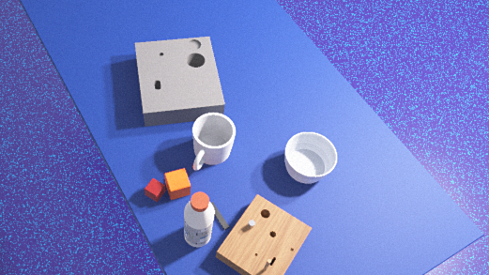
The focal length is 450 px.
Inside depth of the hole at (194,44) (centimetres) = 0.6 cm
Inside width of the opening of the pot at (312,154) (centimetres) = 10.0 cm
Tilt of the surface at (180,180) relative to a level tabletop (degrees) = 0°
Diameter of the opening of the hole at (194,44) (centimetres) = 3.1 cm
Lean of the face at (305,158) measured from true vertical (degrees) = 90°
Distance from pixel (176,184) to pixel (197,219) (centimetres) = 13.7 cm
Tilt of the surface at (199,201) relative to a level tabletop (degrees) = 0°
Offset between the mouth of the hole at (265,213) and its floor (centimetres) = 2.6 cm
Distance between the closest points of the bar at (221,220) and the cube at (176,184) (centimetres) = 4.1 cm
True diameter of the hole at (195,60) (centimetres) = 4.3 cm
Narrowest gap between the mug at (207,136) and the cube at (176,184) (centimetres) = 1.7 cm
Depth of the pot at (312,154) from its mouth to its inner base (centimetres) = 4.8 cm
